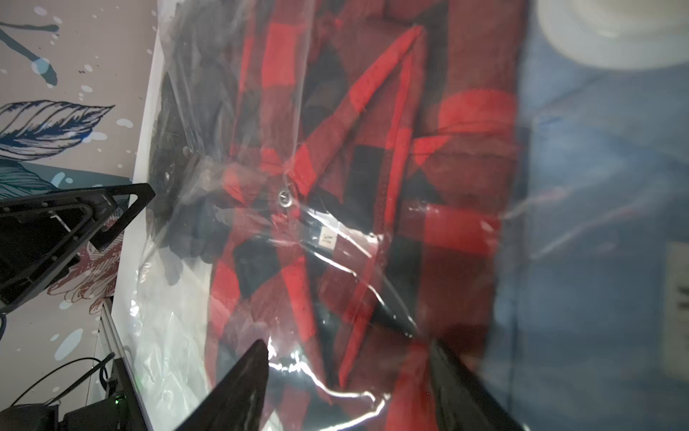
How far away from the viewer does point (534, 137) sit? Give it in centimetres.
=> The depth is 8.0cm.
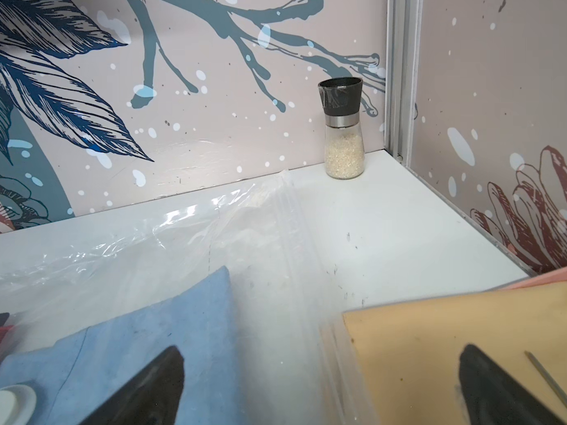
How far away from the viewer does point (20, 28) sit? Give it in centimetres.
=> The depth is 40.2cm.
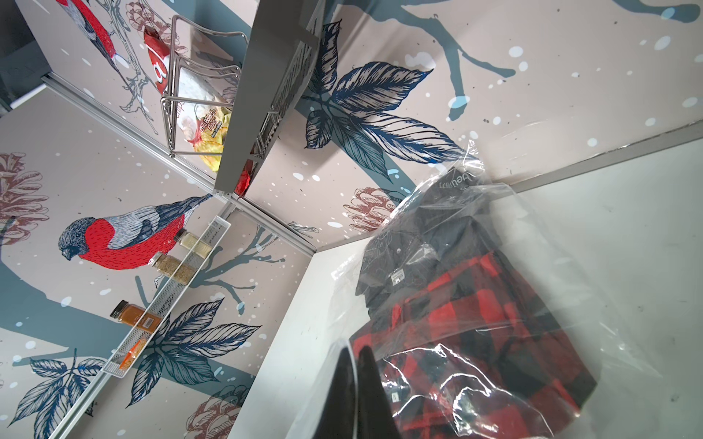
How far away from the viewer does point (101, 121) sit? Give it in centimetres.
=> The depth is 76.2cm.
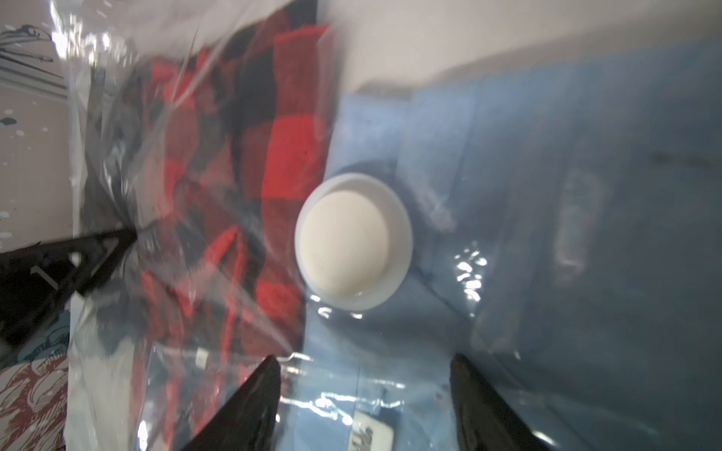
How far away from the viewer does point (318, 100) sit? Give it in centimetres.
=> The depth is 12.8cm.
